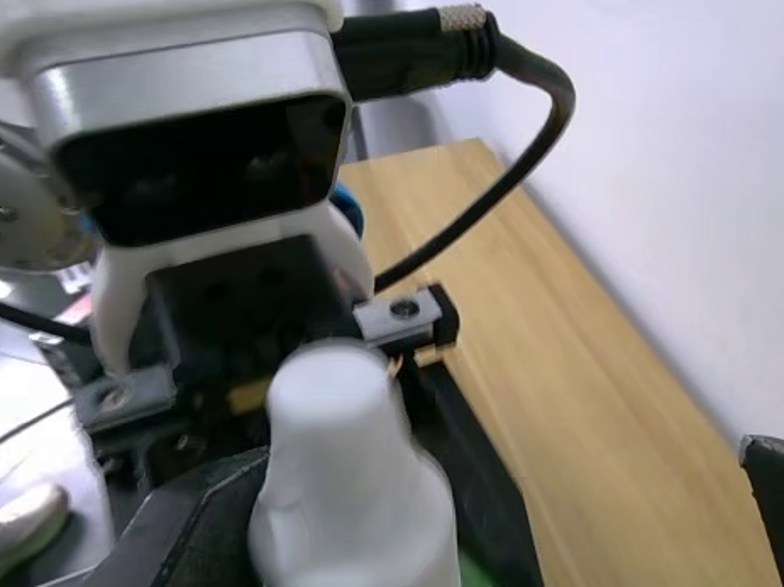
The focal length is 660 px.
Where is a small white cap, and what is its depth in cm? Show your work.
Position in the image: (351, 535)
Edge pixels: (250, 520), (451, 502)
Span in the image = sqrt((451 - 250)^2 + (520 - 502)^2) = 202 px
Real span: about 2.4 cm
Depth = focal length * real span / span in the image = 660 * 2.4 / 202 = 7.8 cm
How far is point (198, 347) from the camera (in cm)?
12.0
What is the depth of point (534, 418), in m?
0.344
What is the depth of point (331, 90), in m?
0.090
